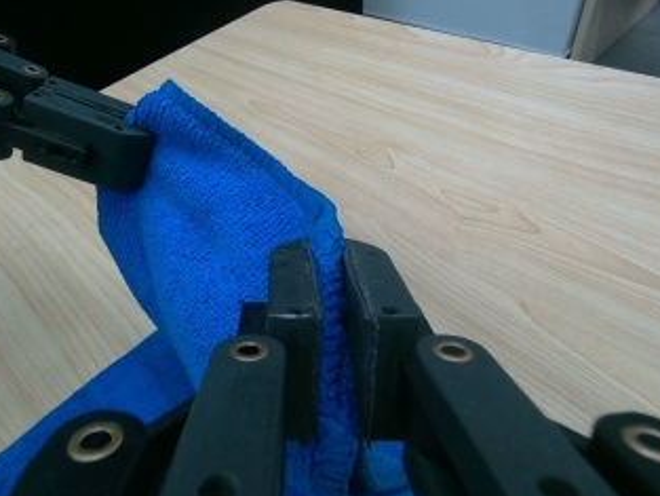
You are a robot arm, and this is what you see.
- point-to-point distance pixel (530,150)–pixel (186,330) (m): 0.272
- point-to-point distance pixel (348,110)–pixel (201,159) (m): 0.247
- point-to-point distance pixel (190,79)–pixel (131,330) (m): 0.289
